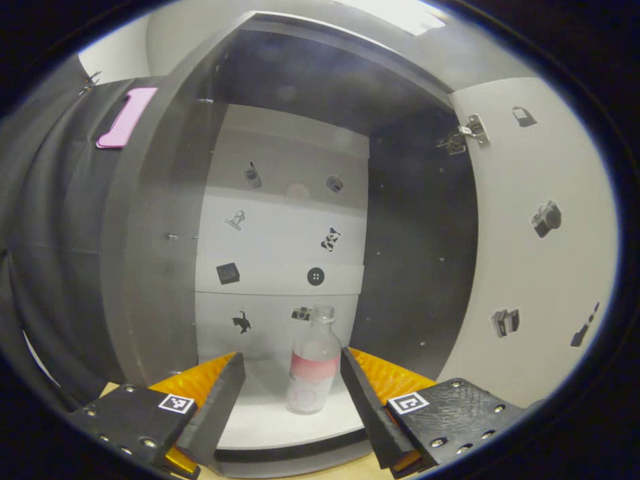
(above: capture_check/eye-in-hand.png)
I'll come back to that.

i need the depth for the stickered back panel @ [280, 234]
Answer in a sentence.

The stickered back panel @ [280, 234] sits 46.3 cm from the camera.

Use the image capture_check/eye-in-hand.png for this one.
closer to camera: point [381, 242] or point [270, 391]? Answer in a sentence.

The nearer to the camera, of point [381, 242] and point [270, 391], is point [270, 391].

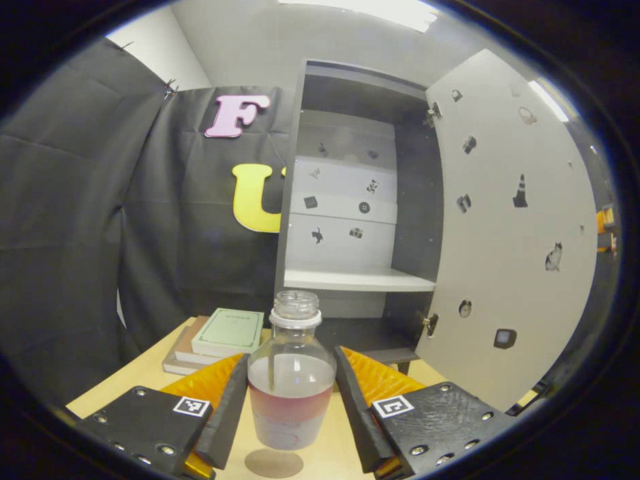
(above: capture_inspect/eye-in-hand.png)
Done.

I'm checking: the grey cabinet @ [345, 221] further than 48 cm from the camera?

Yes.

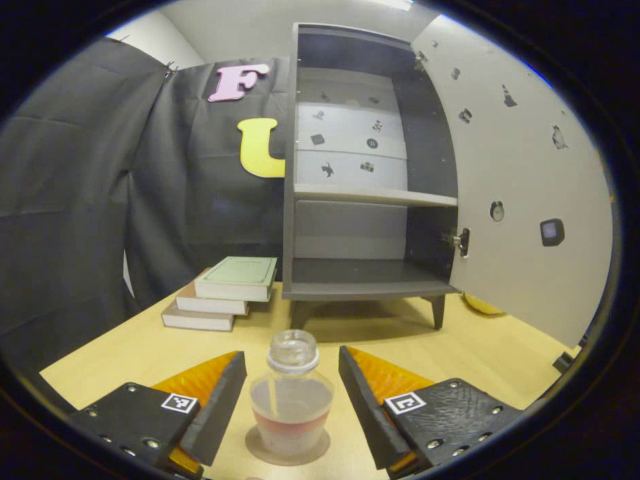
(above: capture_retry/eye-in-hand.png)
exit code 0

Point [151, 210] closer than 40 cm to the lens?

No.

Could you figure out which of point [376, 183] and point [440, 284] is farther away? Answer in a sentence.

Of point [376, 183] and point [440, 284], the one with the larger depth is point [376, 183].

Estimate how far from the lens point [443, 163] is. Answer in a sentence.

Relative to the camera, point [443, 163] sits at a depth of 49.1 cm.

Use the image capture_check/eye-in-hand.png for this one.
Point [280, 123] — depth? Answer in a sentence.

The distance between the camera and point [280, 123] comes out to 46.8 cm.

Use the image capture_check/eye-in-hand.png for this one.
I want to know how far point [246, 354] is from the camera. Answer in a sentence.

The depth of point [246, 354] is 42.1 cm.

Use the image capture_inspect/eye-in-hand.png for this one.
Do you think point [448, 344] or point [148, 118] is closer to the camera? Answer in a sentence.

Looking at point [448, 344] and point [148, 118], what sits nearer the lens is point [448, 344].

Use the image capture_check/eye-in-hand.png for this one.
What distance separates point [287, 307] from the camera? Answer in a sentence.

Relative to the camera, point [287, 307] sits at a depth of 46.5 cm.

